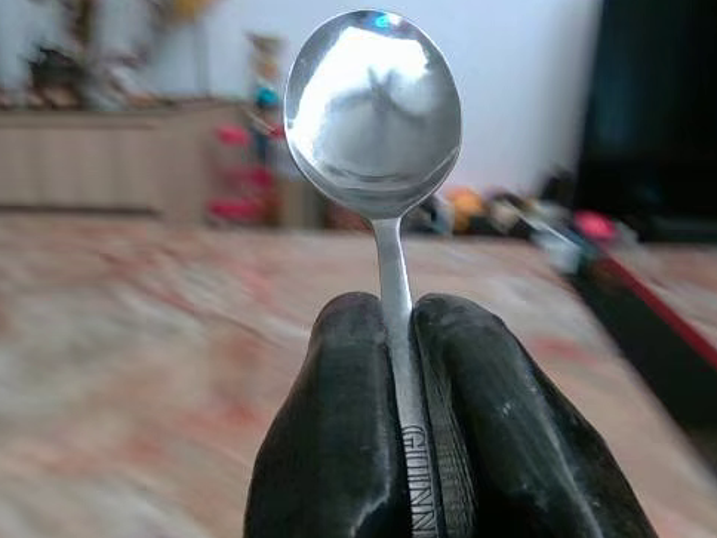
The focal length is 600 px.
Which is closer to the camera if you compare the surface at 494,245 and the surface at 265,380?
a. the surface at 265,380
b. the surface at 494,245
a.
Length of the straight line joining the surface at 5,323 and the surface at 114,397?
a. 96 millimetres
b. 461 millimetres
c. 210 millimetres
c.
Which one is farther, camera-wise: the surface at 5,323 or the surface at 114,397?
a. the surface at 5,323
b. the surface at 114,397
a.
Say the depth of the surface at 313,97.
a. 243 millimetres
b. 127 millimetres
b.
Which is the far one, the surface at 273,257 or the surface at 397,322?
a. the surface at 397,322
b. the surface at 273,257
b.
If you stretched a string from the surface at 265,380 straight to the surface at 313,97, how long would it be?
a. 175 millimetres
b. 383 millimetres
b.
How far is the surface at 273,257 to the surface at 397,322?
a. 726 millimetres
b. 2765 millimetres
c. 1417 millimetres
a.
